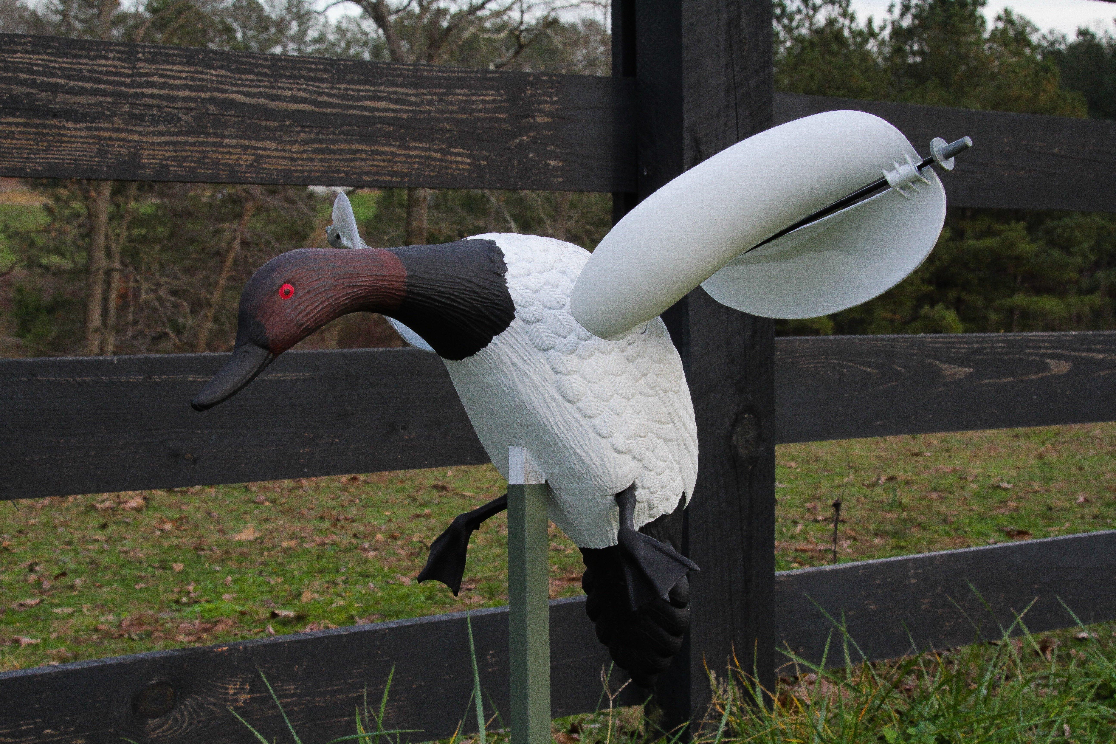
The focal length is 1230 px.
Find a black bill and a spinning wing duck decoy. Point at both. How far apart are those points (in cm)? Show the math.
Black bill: at (233, 375), depth: about 76.4 cm
Spinning wing duck decoy: at (612, 340), depth: about 89.8 cm
Gap across the image: about 24.3 cm
Depth gap = 89.8 - 76.4 = 13.4 cm
Total distance = sqrt(gap across the image^2 + depth gap^2) = sqrt(24.3^2 + 13.4^2) = 27.7 cm
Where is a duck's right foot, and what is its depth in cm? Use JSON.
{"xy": [458, 546], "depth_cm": 101.3}
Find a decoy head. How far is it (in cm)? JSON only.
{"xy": [367, 284], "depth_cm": 81.8}
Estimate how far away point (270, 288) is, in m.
0.777
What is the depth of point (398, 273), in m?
0.832
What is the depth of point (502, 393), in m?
0.879
